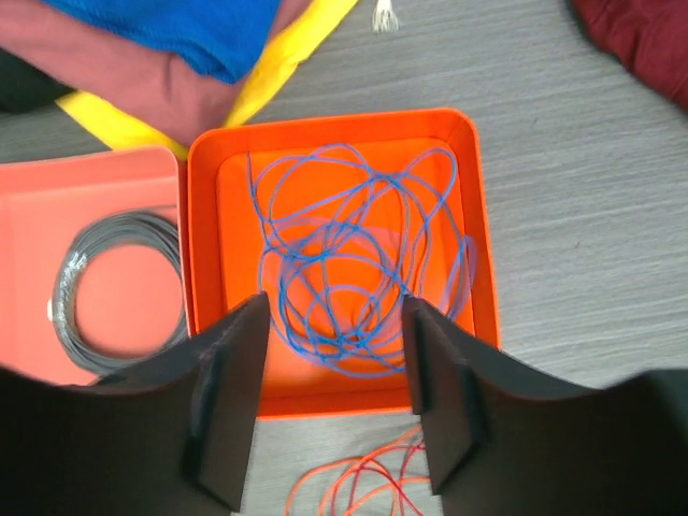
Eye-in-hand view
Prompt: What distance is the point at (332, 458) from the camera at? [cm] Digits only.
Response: 30

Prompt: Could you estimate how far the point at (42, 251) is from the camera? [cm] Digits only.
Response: 32

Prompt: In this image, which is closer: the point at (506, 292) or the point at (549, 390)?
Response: point at (549, 390)

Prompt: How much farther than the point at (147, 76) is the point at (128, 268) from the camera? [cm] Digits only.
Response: 7

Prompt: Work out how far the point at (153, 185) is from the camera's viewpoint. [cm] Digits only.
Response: 32

